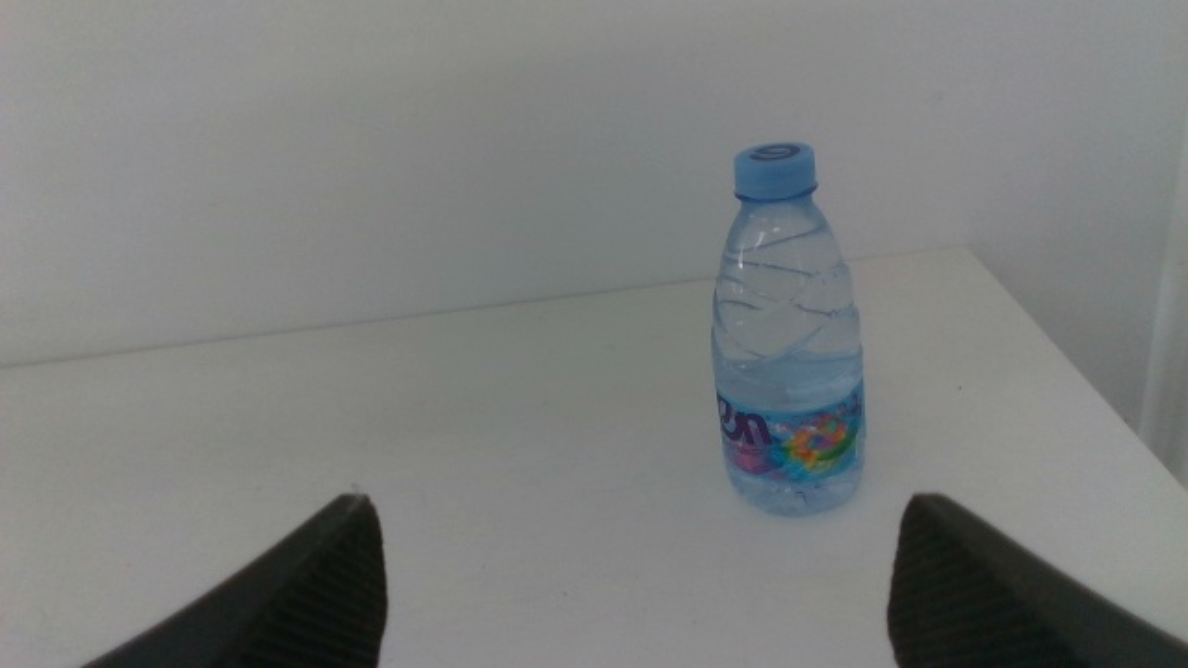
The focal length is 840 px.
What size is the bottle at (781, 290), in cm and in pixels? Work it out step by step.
Actual size ≈ 16.0 cm
Opposite edges: (770, 146), (800, 514)
Size in the image = √((800 − 770)² + (514 − 146)²) = 369 px
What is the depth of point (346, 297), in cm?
65.6
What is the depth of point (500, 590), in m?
0.367
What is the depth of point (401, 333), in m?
0.605
